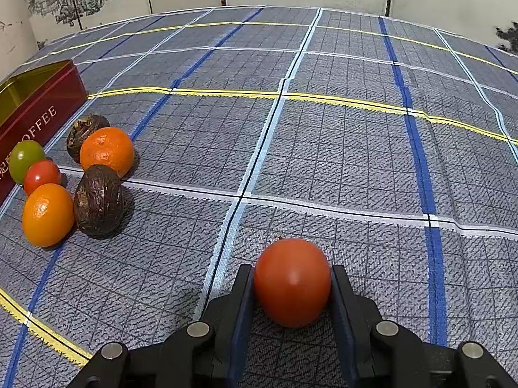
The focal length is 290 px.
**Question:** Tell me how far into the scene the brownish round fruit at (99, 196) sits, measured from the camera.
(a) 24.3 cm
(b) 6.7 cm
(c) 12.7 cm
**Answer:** (c) 12.7 cm

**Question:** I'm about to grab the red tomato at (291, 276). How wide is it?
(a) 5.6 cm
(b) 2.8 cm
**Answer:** (b) 2.8 cm

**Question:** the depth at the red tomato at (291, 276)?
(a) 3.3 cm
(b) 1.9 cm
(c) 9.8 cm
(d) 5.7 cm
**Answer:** (c) 9.8 cm

